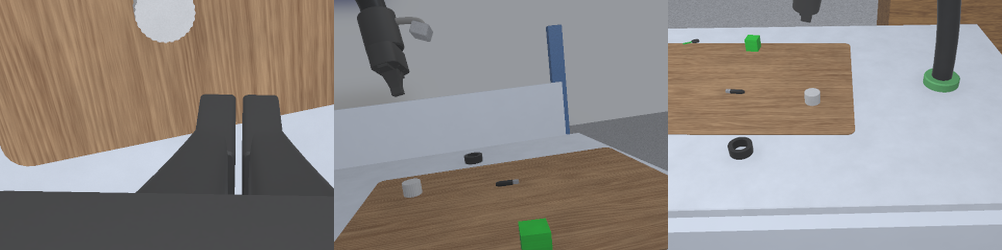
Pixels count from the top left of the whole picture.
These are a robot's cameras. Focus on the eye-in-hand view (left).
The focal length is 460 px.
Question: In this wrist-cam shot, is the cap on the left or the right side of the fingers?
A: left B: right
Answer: A

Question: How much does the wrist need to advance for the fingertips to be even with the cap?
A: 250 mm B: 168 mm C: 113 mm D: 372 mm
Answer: B

